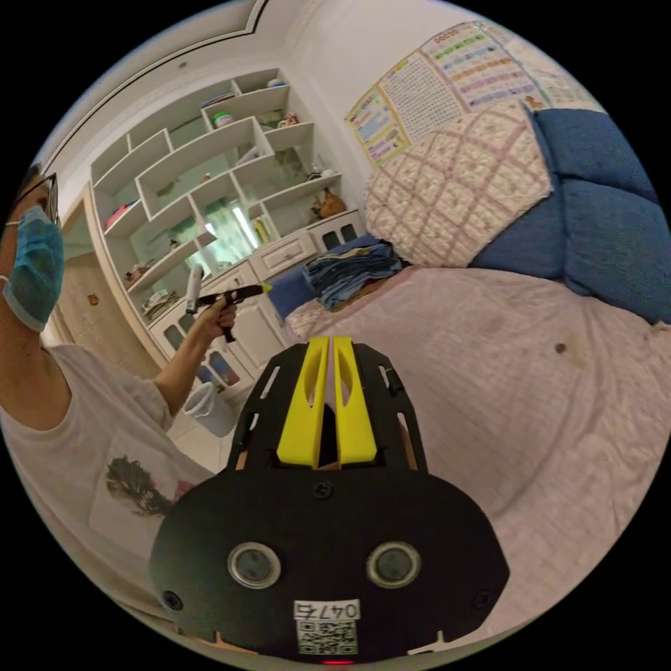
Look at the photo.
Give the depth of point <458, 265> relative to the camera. Its depth is about 79.4 cm.
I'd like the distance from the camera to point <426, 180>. 72.2 cm.
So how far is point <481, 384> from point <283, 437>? Looks like 43.9 cm.
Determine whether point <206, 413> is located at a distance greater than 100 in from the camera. nope
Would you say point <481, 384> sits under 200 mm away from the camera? nope
